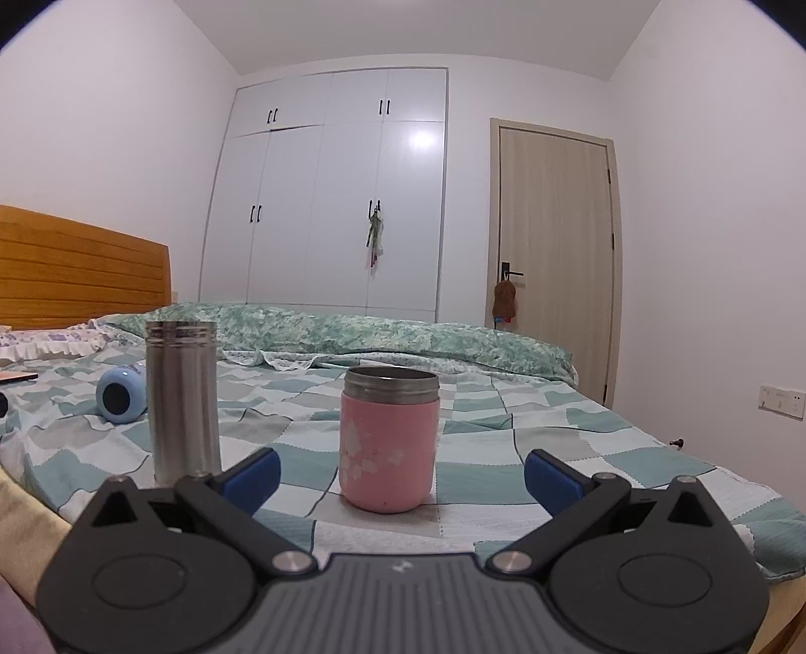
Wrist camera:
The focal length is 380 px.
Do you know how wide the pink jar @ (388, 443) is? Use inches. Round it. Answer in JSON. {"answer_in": 3}
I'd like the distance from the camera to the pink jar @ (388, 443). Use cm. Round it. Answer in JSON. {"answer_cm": 28}
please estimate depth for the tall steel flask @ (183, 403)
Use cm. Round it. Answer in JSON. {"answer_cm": 25}
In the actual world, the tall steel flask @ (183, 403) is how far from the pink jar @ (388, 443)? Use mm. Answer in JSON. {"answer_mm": 163}
